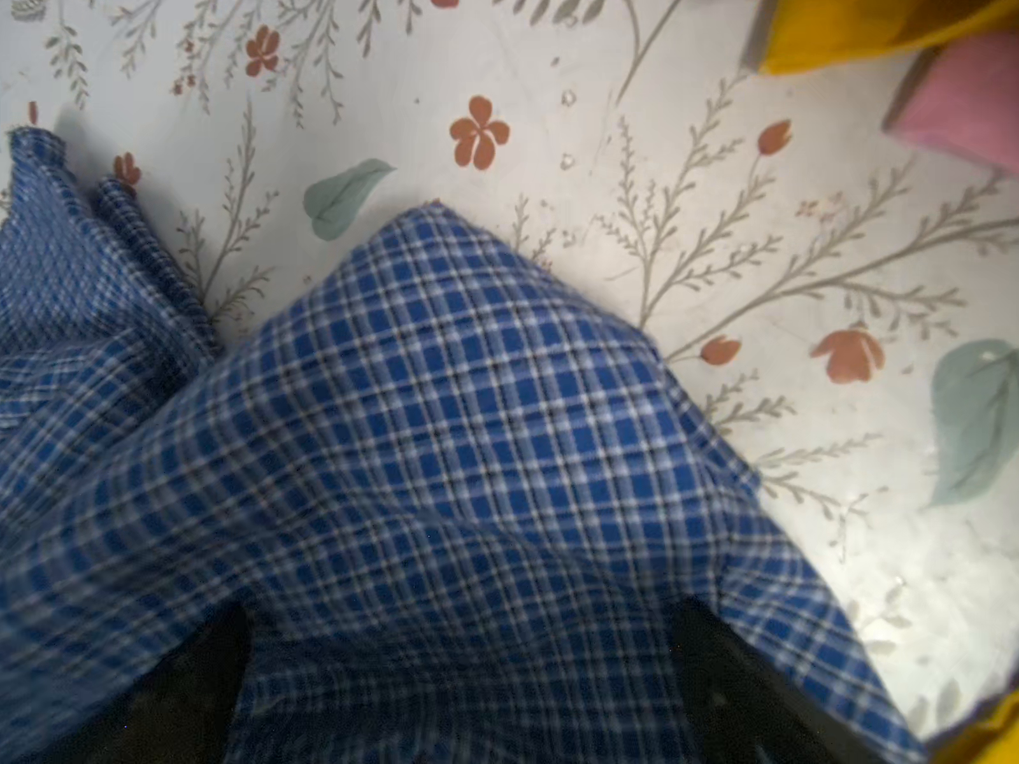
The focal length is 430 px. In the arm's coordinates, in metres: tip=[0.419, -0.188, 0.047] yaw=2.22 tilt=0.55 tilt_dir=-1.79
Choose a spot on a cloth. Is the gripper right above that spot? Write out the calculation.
Cloth: at (444, 475)
Where the gripper would land: (471, 605)
Error right in the picture: about -0.002 m
Error up in the picture: about 0.032 m
Picture right, in the arm's axes = (cos(yaw), sin(yaw)) = (cos(2.22), sin(2.22)) = (-0.605, 0.797)
Picture up, in the arm's axes = (-sin(yaw), cos(yaw)) = (-0.797, -0.605)
Move = error right * picture right + error up * picture up = -0.002 * (-0.605, 0.797) + 0.032 * (-0.797, -0.605) = (-0.024, -0.021) m
Target = tip + move = (0.419, -0.188) + (-0.024, -0.021) = (0.395, -0.209) m
Distance to move = sqrt((-0.024)^2 + (-0.021)^2) = 0.032 m
Lined up (within 0.02 m)? 0.032 >= 0.02, so no
